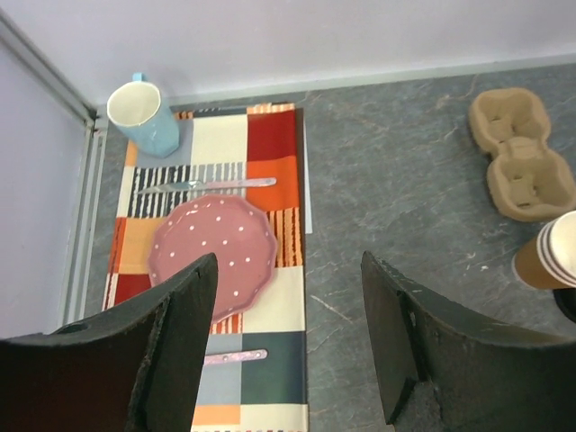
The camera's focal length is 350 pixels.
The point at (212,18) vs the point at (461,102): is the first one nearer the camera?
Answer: yes
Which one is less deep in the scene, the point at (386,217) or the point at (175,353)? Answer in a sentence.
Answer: Looking at the point at (386,217) and the point at (175,353), what sits nearer the lens is the point at (175,353).
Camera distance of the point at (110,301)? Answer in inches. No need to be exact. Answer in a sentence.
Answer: The point at (110,301) is at a depth of 21 in.
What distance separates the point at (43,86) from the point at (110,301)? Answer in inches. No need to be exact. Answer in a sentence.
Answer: The Euclidean distance from the point at (43,86) to the point at (110,301) measures 15 in.
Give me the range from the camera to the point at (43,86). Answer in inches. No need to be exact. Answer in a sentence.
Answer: The distance between the lens and the point at (43,86) is 23 in.
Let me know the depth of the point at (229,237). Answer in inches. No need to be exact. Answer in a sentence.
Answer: Along the camera's viewing axis, the point at (229,237) is 21 in out.
